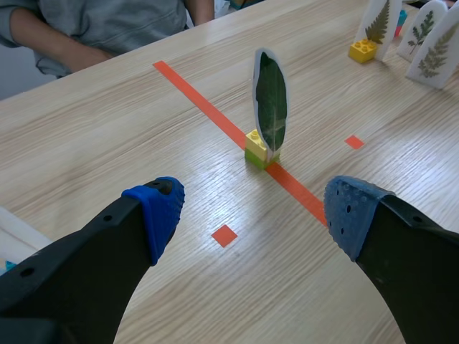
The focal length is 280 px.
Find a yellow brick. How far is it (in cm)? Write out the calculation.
Position in the image: (362, 50)
Opposite edges: (350, 45), (374, 55)
Span in the image = √((374 - 350)² + (55 - 45)²) = 26 px
Physical span ≈ 4.4 cm
Distance from the camera = focal length × physical span / span in the image = 280 × 4.4 / 26 = 47.4 cm
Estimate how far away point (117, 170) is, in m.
0.35
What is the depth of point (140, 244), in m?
0.10
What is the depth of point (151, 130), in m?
0.39
